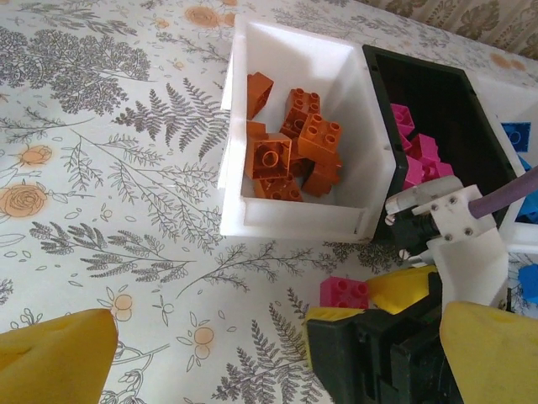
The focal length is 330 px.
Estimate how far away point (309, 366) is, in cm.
22.8
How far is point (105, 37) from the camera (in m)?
0.327
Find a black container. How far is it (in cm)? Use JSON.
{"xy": [440, 97], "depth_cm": 34.9}
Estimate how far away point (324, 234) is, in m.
0.249
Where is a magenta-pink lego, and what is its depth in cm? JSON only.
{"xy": [340, 292], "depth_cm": 23.9}
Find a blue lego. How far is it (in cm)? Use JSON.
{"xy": [518, 130], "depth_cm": 34.7}
